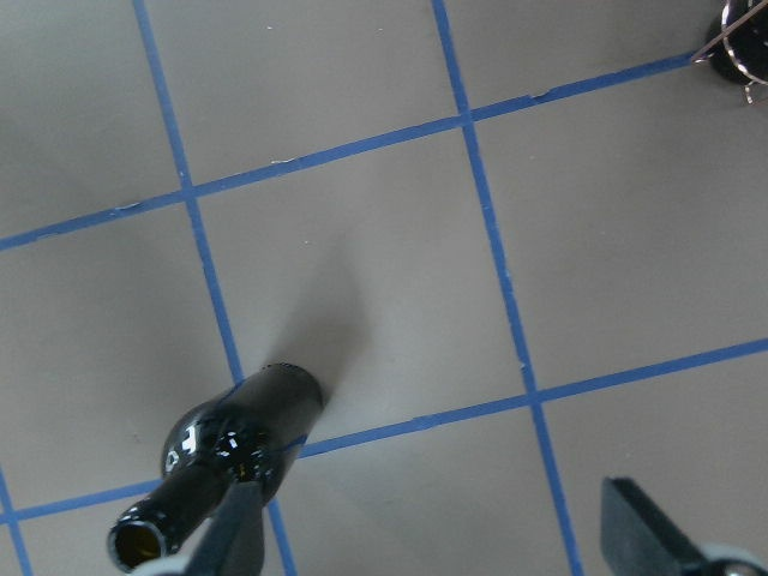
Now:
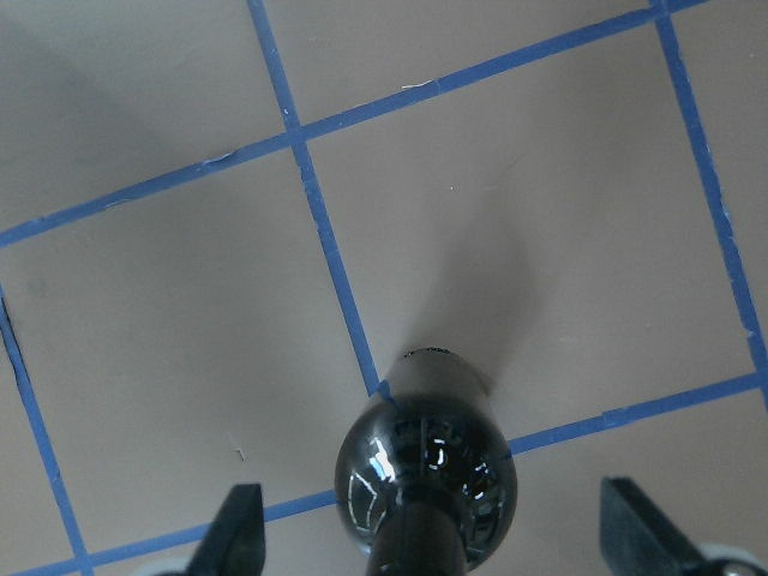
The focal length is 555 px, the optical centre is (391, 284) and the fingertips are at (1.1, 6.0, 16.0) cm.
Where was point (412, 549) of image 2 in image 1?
[174, 492]
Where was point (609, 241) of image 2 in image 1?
[422, 289]
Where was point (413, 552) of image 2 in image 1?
[174, 493]
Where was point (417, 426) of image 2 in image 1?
[220, 422]
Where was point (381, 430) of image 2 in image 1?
[197, 421]
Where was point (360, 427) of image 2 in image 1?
[185, 418]
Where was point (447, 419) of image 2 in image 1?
[242, 421]
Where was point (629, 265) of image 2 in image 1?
[437, 308]
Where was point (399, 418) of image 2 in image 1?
[211, 415]
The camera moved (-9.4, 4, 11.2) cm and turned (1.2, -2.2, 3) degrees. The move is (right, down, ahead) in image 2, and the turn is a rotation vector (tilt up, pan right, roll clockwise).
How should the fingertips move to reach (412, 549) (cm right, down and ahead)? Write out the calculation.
Same point in image 1: (174, 492)
Lens distortion: small
Without the rotation = (174, 492) rotated by (-1.2, 2.2, -3) degrees = (208, 513)
Disparity in x = 208 - 412 = -204 px
Pixels from centre = 208 - 391 = -183 px
Depth = (focal length * move right - pixels from centre * move ahead) / disparity = (555 * (-9.4) - (-183) * 11.2) / (-204) = (-5217 - (-2049.6)) / (-204) = -3167.4 / (-204) = 15.5 cm
Right of the camera = (x - centre x) * depth / focal length = (412 - 391) * 15.5 / 555 = 0.6 cm
Down from the camera = (y - centre y) * depth / focal length = (549 - 284) * 15.5 / 555 = 7.4 cm
Offset = (right, down, depth) - fingertips = (0.6, 7.4, 15.5) - (1.1, 6.0, 16.0) = (-0.5, 1.4, -0.5) cm
Between the fingers? maybe
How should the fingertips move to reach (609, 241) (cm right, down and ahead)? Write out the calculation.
Same point in image 1: (422, 289)
Lens distortion: small
Without the rotation = (422, 289) rotated by (-1.2, 2.2, -3) degrees = (444, 298)
Disparity in x = 444 - 609 = -165 px
Pixels from centre = 444 - 391 = 53 px
Depth = (focal length * move right - pixels from centre * move ahead) / disparity = (555 * (-9.4) - 53 * 11.2) / (-165) = (-5217 - 593.6) / (-165) = -5810.6 / (-165) = 35.2 cm
Right of the camera = (x - centre x) * depth / focal length = (609 - 391) * 35.2 / 555 = 13.8 cm
Down from the camera = (y - centre y) * depth / focal length = (241 - 284) * 35.2 / 555 = -2.7 cm
Offset = (right, down, depth) - fingertips = (13.8, -2.7, 35.2) - (1.1, 6.0, 16.0) = (12.7, -8.7, 19.2) cm
Between the fingers? no
